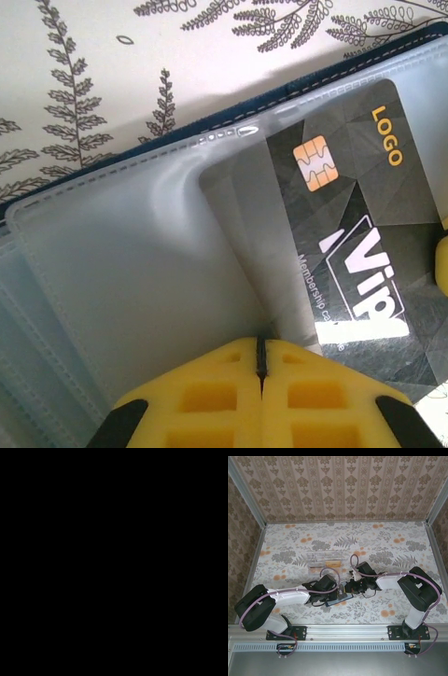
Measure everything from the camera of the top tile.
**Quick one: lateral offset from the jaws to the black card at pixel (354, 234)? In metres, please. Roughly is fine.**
0.02 m right.

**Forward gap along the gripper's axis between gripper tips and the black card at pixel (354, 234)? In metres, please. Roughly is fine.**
0.01 m.

